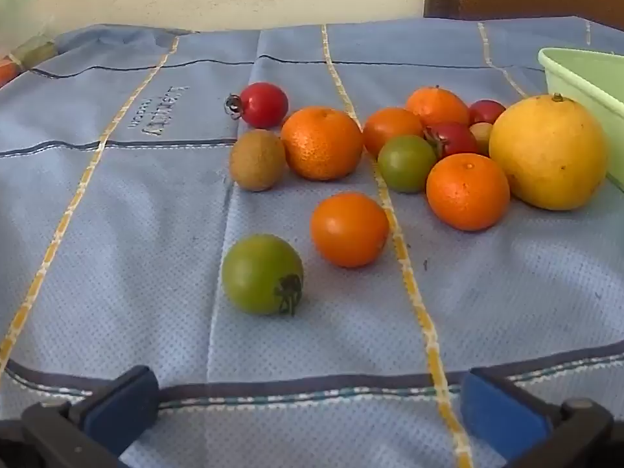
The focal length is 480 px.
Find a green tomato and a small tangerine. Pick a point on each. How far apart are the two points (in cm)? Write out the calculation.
Green tomato: at (262, 274), depth ≈ 16.1 cm
Small tangerine: at (348, 229), depth ≈ 18.2 cm
Difference across the image ≈ 3.4 cm
Depth difference = 18.2 - 16.1 = 2.1 cm
Straight-line distance = √(difference across the image² + depth difference²) = √(3.4² + 2.1²) = 4.0 cm
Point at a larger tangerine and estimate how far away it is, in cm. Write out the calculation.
Location: (322, 141)
Edge pixels: (280, 143), (363, 143)
Apparent size = 363 - 280 = 83 px
Real size ≈ 4.0 cm
Distance = focal length × real size / apparent size = 480 × 4.0 / 83 = 23.1 cm
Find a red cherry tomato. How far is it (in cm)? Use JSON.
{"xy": [264, 104], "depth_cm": 27.1}
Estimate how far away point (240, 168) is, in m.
0.220
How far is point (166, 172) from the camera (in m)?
0.246
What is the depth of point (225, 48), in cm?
42.9
